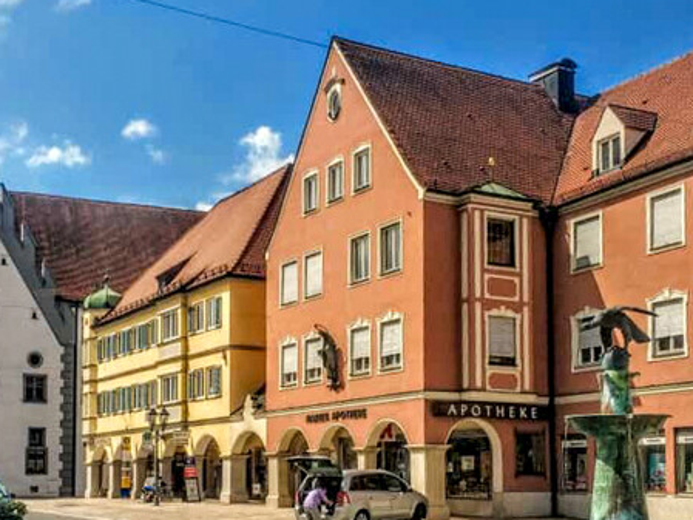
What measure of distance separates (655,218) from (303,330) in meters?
15.4

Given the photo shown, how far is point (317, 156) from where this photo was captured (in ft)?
151

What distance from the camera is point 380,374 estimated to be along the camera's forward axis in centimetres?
4050

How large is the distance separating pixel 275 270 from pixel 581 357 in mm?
14633

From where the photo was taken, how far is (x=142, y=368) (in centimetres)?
6141

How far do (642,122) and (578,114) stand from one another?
27.0ft

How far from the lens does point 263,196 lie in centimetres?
5746

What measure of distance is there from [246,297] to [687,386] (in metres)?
22.8

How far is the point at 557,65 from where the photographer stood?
154 feet

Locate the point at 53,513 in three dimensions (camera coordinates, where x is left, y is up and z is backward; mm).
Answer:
(11351, -9800, -47533)

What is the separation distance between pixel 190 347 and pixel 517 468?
21.2 meters

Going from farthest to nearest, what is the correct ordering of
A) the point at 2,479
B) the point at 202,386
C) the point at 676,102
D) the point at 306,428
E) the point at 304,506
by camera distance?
the point at 2,479, the point at 202,386, the point at 306,428, the point at 676,102, the point at 304,506

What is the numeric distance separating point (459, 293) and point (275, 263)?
1177cm

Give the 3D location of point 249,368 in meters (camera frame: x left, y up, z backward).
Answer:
(4.08, -4.53, -51.75)

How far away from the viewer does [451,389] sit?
3826cm

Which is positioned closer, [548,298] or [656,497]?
[656,497]

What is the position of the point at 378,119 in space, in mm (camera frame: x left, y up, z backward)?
(-1075, 4685, -41389)

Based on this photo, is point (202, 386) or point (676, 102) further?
point (202, 386)

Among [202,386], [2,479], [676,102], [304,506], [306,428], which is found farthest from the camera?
[2,479]

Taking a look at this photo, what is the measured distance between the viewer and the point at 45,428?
247 feet

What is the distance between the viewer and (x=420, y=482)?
3722 centimetres

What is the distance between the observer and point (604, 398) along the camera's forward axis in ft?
81.6

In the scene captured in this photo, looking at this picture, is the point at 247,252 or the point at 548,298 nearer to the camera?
the point at 548,298
